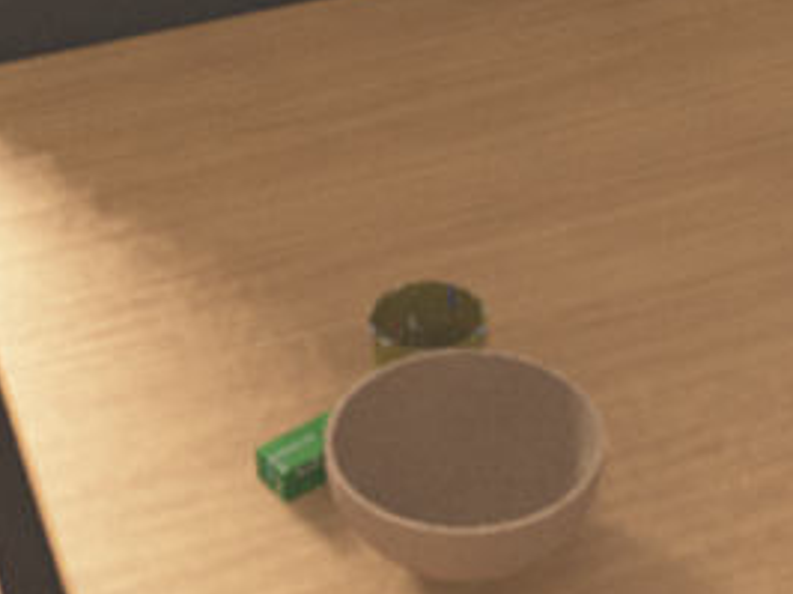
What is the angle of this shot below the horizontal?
36°
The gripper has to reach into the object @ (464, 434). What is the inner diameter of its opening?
13.0cm
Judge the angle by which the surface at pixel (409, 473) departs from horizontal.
41°
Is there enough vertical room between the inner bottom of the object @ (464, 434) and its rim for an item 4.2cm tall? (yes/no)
yes
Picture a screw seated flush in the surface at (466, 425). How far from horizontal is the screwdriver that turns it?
35°
